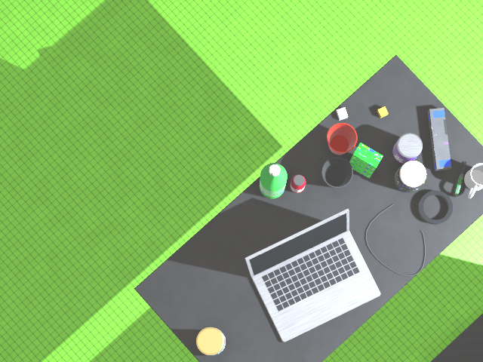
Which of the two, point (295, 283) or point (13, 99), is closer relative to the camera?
point (295, 283)

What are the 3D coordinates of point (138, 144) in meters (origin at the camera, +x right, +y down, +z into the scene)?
(-0.380, -0.135, 4.557)

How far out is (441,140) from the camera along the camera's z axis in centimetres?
363.1

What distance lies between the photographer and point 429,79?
459.2cm

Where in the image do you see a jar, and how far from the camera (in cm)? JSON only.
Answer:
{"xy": [410, 176], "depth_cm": 354.3}

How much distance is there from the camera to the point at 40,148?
179.34 inches

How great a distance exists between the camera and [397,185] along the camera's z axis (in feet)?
11.915

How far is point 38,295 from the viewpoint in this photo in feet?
14.680

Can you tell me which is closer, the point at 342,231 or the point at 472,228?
the point at 342,231

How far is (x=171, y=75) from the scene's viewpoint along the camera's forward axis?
15.078ft

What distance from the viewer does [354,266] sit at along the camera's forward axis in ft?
11.806

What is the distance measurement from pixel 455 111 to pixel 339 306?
4.184 ft

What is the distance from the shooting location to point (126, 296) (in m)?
4.473

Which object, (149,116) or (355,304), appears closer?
(355,304)

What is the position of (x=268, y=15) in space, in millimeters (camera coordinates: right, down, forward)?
(100, -621, 4630)

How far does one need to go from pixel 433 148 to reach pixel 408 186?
6.39 inches

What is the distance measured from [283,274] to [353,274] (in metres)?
0.204

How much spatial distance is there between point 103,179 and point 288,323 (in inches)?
48.54

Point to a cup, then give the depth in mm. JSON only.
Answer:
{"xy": [341, 138], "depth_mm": 3665}
